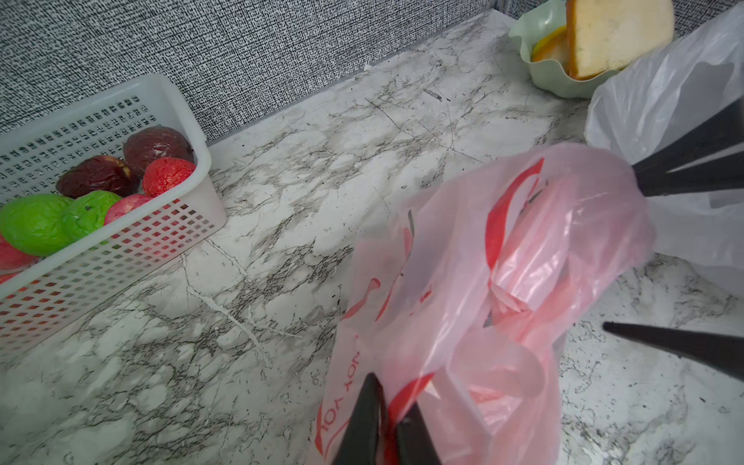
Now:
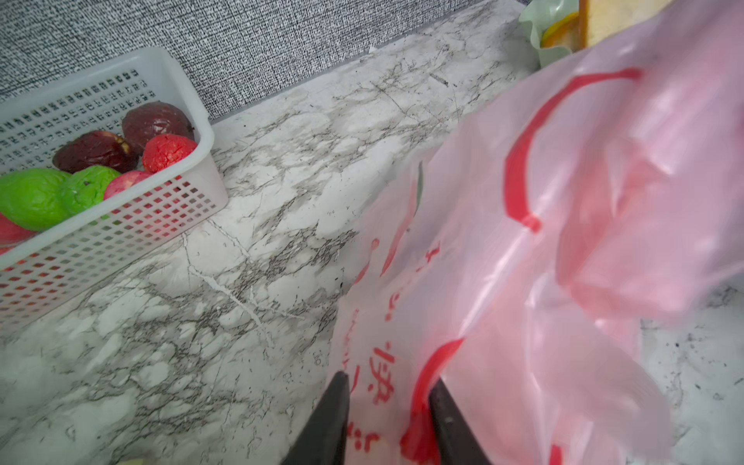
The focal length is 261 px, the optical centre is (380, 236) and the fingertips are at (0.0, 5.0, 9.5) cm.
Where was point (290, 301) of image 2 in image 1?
[287, 320]
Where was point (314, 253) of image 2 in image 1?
[311, 270]
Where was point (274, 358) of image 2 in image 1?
[271, 378]
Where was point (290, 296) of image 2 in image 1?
[288, 314]
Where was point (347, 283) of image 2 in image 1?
[344, 300]
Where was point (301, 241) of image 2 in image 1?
[298, 259]
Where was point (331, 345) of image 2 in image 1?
[329, 366]
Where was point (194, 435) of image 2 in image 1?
[192, 460]
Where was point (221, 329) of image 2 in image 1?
[219, 349]
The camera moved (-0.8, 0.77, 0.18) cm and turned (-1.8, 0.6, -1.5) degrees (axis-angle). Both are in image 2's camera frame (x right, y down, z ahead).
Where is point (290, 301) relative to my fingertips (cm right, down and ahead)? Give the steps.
In image 1: (287, 320)
Lens distortion: small
With the camera's turn undone = (287, 320) rotated by (1.8, -0.6, 1.5) degrees = (283, 309)
Shift in y = 309 - 301 = 8 px, too small to triangulate
Depth ≈ 29.2 cm
Right of the camera ≈ -10.1 cm
Down from the camera ≈ 6.9 cm
Offset = (right, down, depth) - fingertips = (-10.1, 6.9, 29.2) - (0.0, 5.0, 9.5) = (-10.1, 1.9, 19.7) cm
Between the fingers? no
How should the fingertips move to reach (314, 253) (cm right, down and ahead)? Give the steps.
In image 1: (311, 270)
Lens distortion: small
With the camera's turn undone = (311, 270) rotated by (1.8, -0.6, 1.5) degrees = (308, 260)
Shift in y = 260 - 253 = 7 px, too small to triangulate
Depth ≈ 31.6 cm
Right of the camera = (x - centre x) * depth / focal length = (314 - 380) * 31.6 / 261 = -8.0 cm
Down from the camera = (y - centre y) * depth / focal length = (253 - 236) * 31.6 / 261 = 2.1 cm
Offset = (right, down, depth) - fingertips = (-8.0, 2.1, 31.6) - (0.0, 5.0, 9.5) = (-8.0, -2.9, 22.1) cm
Between the fingers? no
